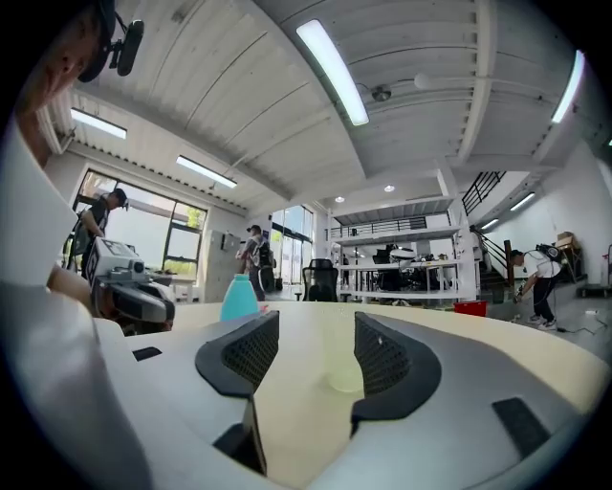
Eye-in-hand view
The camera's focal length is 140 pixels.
<question>From where this photo was taken, how far away is the teal container? Give it in m. No need to be exact. Answer in a sentence.</question>
<answer>The range from the camera to the teal container is 0.2m.</answer>
<question>What's the z-distance of the spot at (x=382, y=163) from the camera? Give it in m. No need to be exact. Answer in a sentence.</question>
<answer>The depth at the spot at (x=382, y=163) is 2.4m.</answer>
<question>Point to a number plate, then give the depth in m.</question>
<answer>This image doesn't seem to have a number plate in it.</answer>
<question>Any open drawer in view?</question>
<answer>Nope.</answer>
